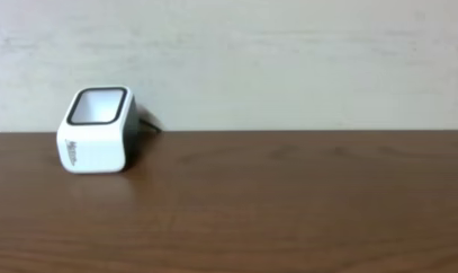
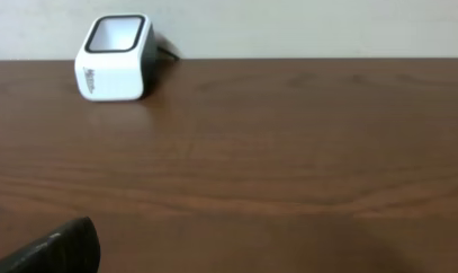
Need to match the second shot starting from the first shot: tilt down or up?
Down

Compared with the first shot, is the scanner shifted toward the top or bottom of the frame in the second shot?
Top

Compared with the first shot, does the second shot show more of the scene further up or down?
Down

